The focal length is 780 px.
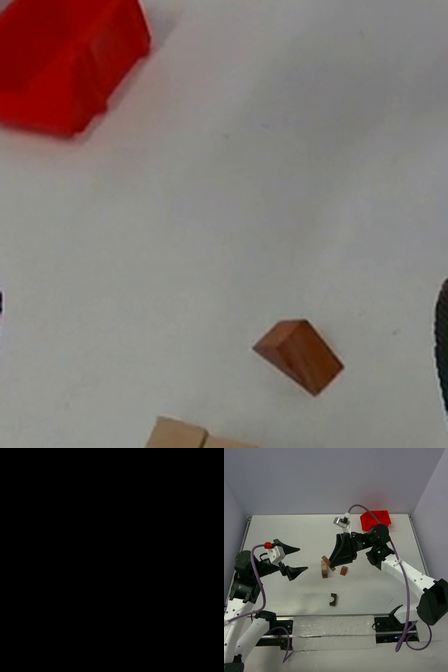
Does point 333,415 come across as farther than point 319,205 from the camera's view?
No

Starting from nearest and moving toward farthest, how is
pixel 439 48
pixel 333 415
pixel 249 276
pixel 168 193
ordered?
pixel 333 415 → pixel 249 276 → pixel 168 193 → pixel 439 48

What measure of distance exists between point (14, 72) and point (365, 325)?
448 mm

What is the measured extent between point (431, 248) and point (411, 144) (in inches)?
4.43

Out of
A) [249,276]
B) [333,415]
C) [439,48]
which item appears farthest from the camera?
[439,48]

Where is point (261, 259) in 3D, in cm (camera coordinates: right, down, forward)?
(2.9, 2.7, 59.3)

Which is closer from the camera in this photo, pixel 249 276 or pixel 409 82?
pixel 249 276

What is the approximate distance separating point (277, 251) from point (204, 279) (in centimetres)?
6.0

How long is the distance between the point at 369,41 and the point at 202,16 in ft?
0.62

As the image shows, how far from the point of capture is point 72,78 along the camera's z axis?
0.69 m

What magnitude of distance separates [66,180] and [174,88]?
14.4 centimetres

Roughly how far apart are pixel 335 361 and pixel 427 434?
0.247 feet

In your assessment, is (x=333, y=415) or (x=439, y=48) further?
(x=439, y=48)

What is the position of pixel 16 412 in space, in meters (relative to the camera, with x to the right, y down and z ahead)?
(-0.142, 0.130, 0.543)

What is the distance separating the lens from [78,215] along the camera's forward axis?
0.66 meters

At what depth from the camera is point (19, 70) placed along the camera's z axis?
0.78 m

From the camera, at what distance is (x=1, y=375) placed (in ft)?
1.86

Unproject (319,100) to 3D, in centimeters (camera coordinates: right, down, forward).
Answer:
(8.7, -11.2, 70.2)

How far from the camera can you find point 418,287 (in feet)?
1.80

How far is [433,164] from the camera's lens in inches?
24.61

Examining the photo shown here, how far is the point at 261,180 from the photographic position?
2.130 ft

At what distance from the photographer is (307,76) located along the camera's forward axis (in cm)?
73.0

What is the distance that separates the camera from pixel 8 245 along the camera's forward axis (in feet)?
2.14
